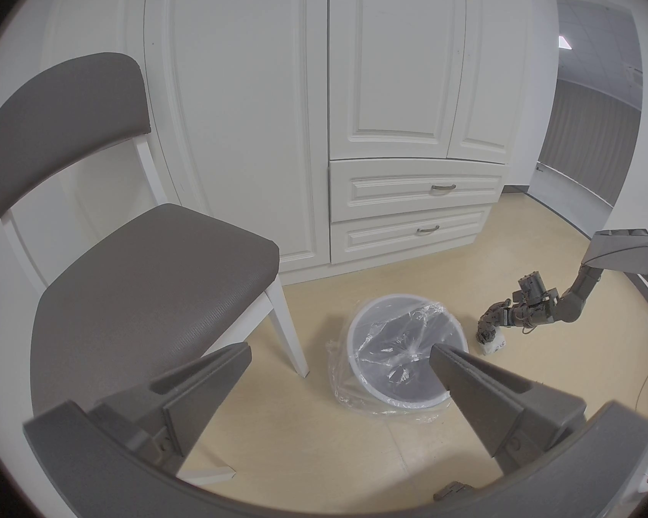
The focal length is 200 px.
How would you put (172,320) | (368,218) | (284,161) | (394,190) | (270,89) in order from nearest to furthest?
(172,320), (270,89), (284,161), (394,190), (368,218)

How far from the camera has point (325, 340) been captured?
0.589 m

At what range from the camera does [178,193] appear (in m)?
0.427

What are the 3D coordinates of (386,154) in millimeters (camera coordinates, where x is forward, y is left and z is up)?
(486, -169, 289)

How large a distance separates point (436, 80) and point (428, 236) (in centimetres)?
56.7

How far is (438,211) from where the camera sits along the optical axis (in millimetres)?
666

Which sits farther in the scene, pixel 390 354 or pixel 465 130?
pixel 465 130

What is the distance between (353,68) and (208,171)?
416 millimetres

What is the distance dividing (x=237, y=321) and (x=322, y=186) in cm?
41.5

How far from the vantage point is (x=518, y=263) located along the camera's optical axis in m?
0.761

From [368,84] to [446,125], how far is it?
0.929 ft

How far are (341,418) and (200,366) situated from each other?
20.00 inches

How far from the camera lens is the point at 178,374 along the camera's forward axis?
57 millimetres

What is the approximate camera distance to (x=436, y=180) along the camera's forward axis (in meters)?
0.562

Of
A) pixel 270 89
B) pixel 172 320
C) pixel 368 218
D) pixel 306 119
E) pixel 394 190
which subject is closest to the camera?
pixel 172 320

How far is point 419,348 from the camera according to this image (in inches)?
15.18

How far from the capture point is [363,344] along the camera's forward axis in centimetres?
32.7

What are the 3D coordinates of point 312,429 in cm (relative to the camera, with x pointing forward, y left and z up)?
(40.0, 3.5, -41.9)

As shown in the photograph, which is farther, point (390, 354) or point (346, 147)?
point (346, 147)

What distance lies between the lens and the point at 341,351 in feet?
1.135

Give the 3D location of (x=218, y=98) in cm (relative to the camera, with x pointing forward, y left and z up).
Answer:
(31.8, 23.1, 33.5)

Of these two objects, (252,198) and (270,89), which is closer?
(270,89)

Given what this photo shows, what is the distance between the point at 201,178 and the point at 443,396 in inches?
26.31
